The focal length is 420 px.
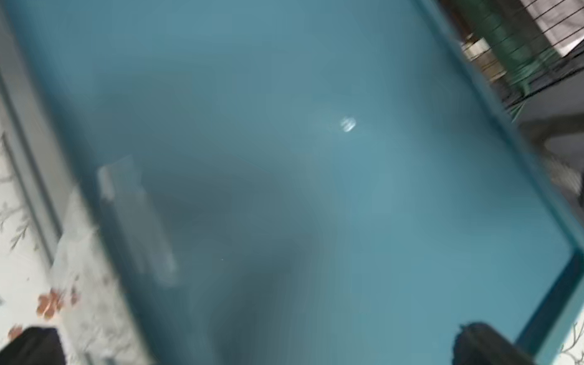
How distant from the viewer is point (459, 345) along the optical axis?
0.344 feet

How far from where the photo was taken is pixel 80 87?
11.5 cm

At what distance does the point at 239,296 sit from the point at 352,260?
43mm

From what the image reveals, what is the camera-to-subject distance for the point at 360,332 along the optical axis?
5.81 inches

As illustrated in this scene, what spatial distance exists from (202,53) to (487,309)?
0.139 meters

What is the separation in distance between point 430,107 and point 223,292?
12.1cm

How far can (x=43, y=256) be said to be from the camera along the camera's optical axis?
0.284m

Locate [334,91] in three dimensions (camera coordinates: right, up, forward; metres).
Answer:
(0.016, 0.034, 0.165)

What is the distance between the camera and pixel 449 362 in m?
0.162

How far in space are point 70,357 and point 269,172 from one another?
0.737 ft

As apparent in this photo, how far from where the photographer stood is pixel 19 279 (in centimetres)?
27.5

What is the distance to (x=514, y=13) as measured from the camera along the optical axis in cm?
43.5

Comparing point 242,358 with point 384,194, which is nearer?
point 242,358

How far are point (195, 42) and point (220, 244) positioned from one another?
6.4 cm

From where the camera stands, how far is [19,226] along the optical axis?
0.922 ft

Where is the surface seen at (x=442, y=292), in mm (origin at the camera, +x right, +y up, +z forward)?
(54, -36, 167)

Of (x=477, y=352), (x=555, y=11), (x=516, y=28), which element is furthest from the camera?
(x=516, y=28)

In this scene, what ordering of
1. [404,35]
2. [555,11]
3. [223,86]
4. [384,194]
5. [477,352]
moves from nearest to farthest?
[477,352], [223,86], [384,194], [404,35], [555,11]

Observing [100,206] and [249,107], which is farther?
[249,107]

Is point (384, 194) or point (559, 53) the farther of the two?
point (559, 53)

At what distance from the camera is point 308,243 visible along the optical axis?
0.472ft

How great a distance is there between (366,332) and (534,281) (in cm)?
8.9

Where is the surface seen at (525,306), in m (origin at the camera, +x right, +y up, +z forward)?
(0.091, -0.044, 0.187)
